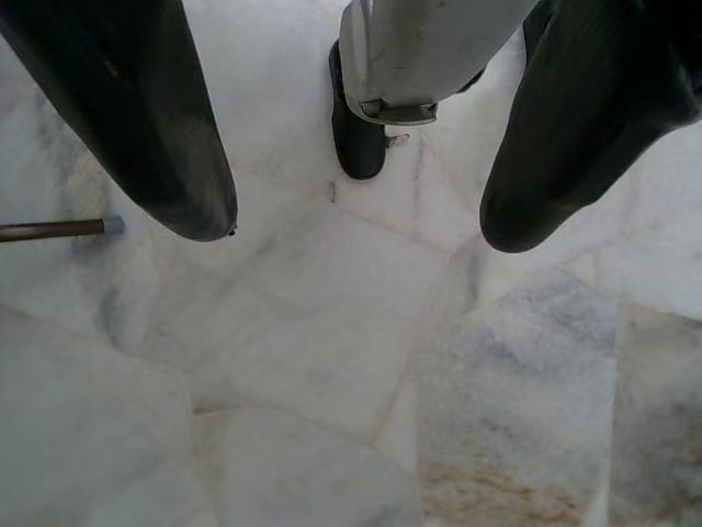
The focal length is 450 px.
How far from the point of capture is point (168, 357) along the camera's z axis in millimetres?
652

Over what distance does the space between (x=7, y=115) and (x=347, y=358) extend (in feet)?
1.934

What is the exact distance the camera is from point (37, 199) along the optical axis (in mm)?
628

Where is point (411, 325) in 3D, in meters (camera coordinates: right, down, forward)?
(0.088, 0.098, 0.652)

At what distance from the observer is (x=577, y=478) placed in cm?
66.0

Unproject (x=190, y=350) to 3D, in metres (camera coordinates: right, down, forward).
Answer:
(-0.238, 0.136, 0.652)

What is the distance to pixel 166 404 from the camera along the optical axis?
653 mm

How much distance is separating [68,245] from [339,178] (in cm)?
40.1

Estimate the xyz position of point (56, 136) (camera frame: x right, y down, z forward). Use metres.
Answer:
(-0.417, -0.171, 0.624)

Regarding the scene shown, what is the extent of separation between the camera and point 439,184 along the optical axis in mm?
647

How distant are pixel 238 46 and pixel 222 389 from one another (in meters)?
0.487

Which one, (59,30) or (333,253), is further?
(333,253)

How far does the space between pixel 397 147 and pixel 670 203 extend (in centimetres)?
41.4

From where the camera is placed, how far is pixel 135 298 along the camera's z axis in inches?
25.47

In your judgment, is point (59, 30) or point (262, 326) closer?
point (59, 30)

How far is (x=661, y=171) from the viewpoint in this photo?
656mm

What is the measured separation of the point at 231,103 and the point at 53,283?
0.366 m

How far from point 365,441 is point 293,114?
482mm

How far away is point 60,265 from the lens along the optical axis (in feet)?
2.094

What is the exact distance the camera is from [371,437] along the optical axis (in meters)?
0.652
